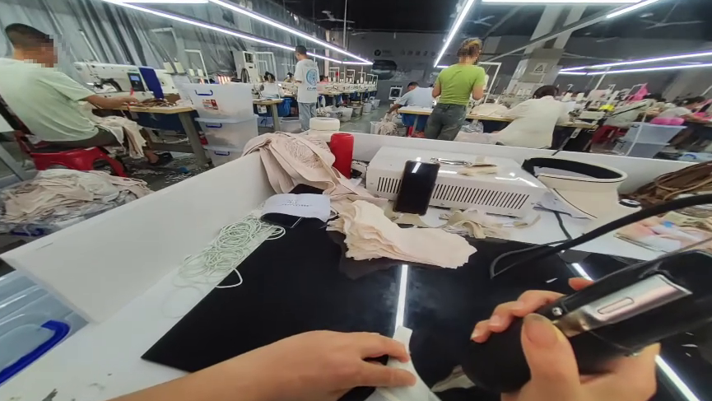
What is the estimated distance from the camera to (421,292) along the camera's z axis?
1016 mm

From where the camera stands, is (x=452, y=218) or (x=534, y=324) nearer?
(x=534, y=324)

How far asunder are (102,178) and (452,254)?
5.668 feet

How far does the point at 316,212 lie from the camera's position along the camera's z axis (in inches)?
20.59

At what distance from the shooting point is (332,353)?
21.1 centimetres

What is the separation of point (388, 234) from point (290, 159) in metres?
0.315

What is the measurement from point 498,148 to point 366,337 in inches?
32.62

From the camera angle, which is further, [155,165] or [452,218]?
[155,165]

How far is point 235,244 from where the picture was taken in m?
0.433

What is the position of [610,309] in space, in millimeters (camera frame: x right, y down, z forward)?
(123, 70, 122)

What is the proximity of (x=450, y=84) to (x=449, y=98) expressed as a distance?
0.434ft

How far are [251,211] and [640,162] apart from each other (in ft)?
3.649

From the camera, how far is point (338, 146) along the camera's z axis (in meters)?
0.712

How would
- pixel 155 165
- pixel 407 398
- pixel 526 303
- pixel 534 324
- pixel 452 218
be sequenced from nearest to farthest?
pixel 534 324 → pixel 526 303 → pixel 407 398 → pixel 452 218 → pixel 155 165

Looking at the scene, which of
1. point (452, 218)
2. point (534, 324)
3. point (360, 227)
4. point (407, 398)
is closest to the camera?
point (534, 324)

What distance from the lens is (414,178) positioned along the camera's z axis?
58.8 cm

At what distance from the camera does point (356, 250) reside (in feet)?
1.340

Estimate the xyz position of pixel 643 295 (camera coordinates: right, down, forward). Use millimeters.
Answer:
(132, 59, 118)

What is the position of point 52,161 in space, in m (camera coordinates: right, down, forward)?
(-2.099, -0.356, 1.712)

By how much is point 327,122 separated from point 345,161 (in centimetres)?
16.8

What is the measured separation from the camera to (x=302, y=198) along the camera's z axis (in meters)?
0.535

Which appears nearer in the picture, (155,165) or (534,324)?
(534,324)

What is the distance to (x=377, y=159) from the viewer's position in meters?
0.670
